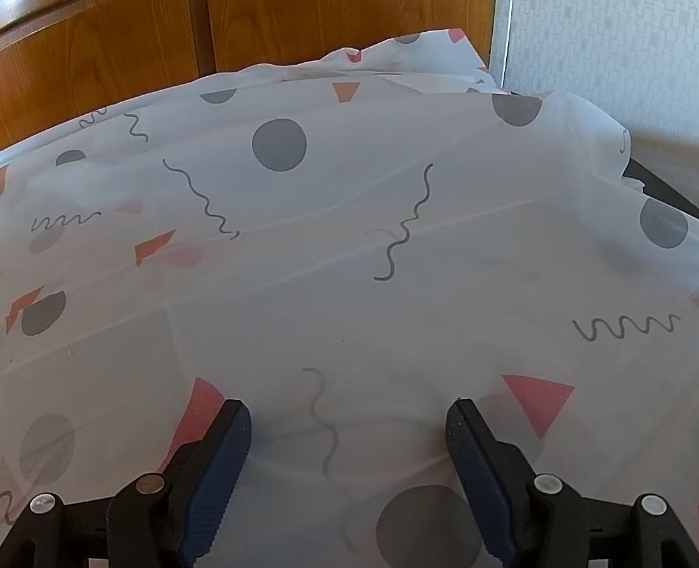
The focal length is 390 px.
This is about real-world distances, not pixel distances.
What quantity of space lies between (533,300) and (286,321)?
102 mm

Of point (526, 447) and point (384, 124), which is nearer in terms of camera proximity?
point (526, 447)

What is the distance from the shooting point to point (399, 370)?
0.130 m

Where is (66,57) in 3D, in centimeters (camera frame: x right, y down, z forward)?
(-28.7, -23.6, 27.1)

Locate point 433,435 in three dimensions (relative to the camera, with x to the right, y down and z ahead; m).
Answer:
(0.026, 0.046, 0.112)

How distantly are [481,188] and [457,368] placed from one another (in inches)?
4.41

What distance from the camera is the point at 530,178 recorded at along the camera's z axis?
19.6 cm

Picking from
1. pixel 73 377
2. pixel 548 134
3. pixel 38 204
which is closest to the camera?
pixel 73 377

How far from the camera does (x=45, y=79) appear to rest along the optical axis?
272 millimetres

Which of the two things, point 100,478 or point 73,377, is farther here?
point 73,377

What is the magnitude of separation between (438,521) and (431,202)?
15.4 centimetres

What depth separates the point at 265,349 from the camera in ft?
0.451

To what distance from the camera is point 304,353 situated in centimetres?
13.6

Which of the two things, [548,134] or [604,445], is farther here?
[548,134]

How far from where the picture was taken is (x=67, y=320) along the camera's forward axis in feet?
0.485

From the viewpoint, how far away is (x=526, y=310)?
14.9 cm

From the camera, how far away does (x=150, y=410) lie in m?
0.118

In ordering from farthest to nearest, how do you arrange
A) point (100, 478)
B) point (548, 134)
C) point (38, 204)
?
point (38, 204) > point (548, 134) > point (100, 478)

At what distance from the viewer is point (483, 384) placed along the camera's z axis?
0.125 metres

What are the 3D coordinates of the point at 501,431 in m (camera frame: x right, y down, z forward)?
(0.049, 0.047, 0.112)

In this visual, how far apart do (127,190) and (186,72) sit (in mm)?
207

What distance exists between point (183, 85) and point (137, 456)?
0.369 meters

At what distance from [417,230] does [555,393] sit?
0.100 metres
